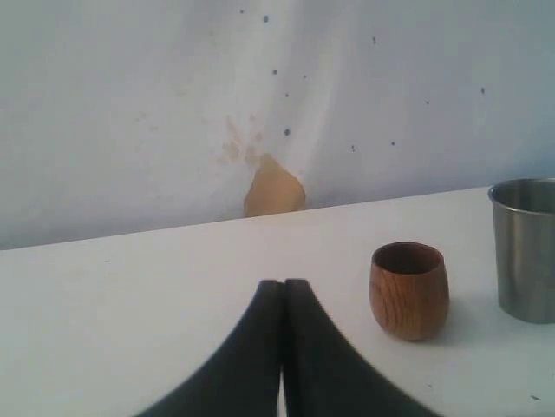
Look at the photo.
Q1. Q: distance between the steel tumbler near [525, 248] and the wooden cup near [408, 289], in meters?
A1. Approximately 0.12 m.

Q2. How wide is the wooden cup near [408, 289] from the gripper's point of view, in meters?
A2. Around 0.07 m, I'd say.

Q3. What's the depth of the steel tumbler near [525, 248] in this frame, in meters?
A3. Somewhere near 0.40 m.

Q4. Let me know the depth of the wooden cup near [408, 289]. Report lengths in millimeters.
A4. Looks like 387 mm.

